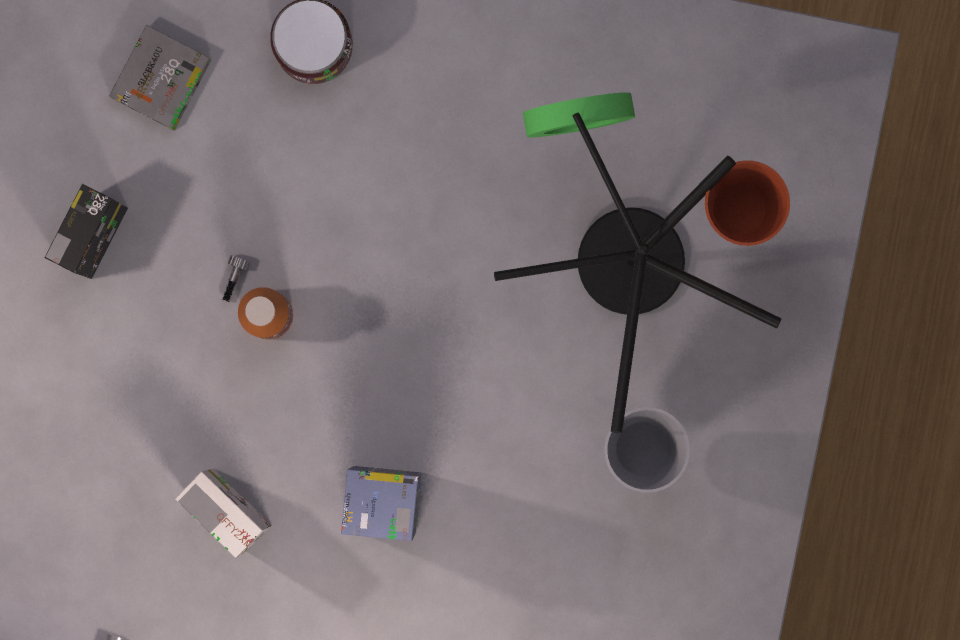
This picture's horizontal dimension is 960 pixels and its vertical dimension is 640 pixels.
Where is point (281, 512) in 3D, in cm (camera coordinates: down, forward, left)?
(20.6, 371.7, 21.2)

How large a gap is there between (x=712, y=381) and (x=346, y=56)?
523 millimetres

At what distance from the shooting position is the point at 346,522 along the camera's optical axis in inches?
138.14

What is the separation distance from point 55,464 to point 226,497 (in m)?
0.258

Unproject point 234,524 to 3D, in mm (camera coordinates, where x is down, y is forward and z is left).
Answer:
(209, 3551, 251)

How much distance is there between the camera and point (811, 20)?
12.242ft

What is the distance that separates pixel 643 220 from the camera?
371.2 centimetres

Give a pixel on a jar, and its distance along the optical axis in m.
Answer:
(311,41), 3.634 m

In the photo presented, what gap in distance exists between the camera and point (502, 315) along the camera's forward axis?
12.214ft

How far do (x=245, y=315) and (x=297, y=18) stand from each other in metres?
0.317

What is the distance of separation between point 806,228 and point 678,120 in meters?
0.180

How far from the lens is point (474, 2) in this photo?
3.732 m

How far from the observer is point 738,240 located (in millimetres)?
3477

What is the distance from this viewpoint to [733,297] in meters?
3.540

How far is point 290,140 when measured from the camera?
372.8cm
